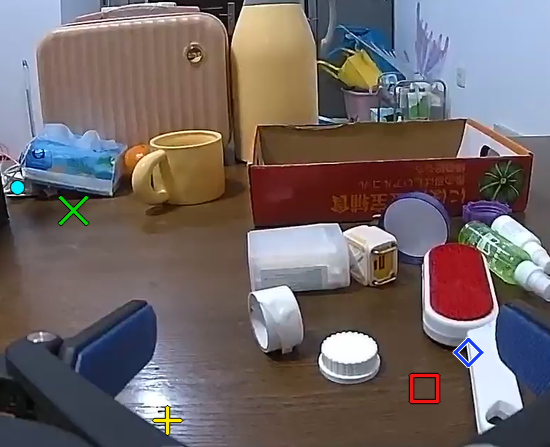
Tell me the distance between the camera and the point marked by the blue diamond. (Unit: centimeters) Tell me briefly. Looks like 33.3 cm.
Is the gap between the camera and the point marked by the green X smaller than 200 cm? yes
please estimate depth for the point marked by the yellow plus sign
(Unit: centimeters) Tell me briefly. It's about 31.0 cm away.
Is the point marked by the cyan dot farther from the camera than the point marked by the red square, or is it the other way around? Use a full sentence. It would be the point marked by the cyan dot.
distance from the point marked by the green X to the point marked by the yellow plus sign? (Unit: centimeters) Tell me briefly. roughly 42.8 cm
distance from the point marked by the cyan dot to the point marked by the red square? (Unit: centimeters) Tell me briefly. Close to 63.1 cm.
